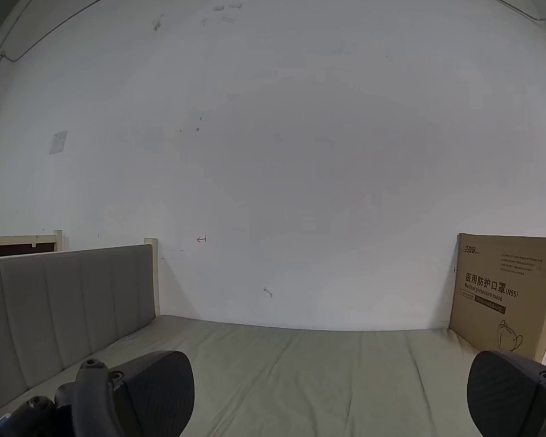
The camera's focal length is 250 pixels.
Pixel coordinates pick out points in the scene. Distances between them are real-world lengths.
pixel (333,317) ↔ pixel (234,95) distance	1204 millimetres.
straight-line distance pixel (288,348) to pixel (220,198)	728 millimetres.
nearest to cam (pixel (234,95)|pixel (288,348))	Pixel (288,348).
